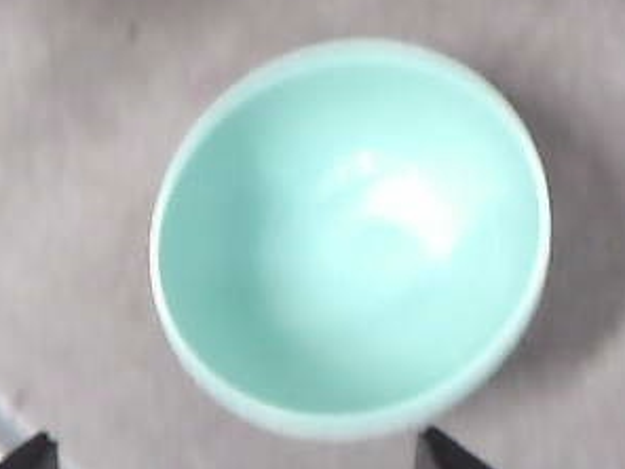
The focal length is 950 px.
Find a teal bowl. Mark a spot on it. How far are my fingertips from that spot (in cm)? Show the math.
Where the fingertips would meet: at (239, 462), depth ≈ 12.3 cm
Teal bowl: at (349, 235), depth ≈ 33.5 cm
Forward = object depth - fingertip depth = 33.5 - 12.3 = 21.2 cm
Right of the fingertips ≈ 4.0 cm
Down from the fingertips ≈ -2.9 cm
Straight-line distance = sqrt(forward^2 + right^2 + down^2) = sqrt(21.2^2 + 4.0^2 + (-2.9)^2) = 21.8 cm
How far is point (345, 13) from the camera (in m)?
0.364
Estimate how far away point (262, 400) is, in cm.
28.7
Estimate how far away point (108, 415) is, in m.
0.348
